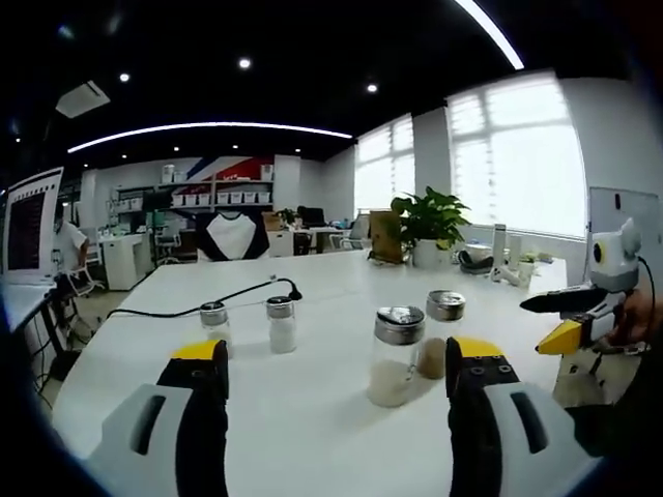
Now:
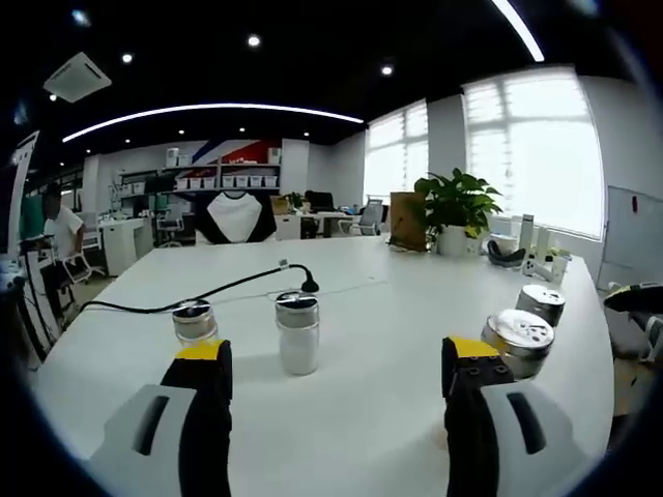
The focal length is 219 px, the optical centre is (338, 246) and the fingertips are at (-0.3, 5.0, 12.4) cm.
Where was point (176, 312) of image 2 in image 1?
[204, 309]
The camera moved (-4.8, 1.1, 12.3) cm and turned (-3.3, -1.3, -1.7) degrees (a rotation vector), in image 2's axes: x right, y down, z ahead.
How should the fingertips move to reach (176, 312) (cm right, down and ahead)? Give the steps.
Same point in image 1: (204, 309)
Lens distortion: significant, but it mostly cancels in the depth
With the camera's turn undone = (204, 309) rotated by (3.3, 1.3, 1.7) degrees = (211, 291)
Disparity in x = 211 − 176 = 35 px
Pixels from centre = 211 − 338 = -127 px
Depth = (focal length × move right − pixels from centre × move ahead) / disparity = (219 × (-4.8) − (-127) × 12.3) / 35 = (-1051.2 − (-1562.1)) / 35 = 510.9 / 35 = 14.6 cm
Right of the camera ≈ -14.2 cm
Down from the camera ≈ 5.8 cm
From the fingertips = (right, down, depth) − fingertips = (-14.2, 5.8, 14.6) − (-0.3, 5.0, 12.4) = (-13.9, 0.8, 2.2) cm
If I closed now, would that point be between the fingertips? no
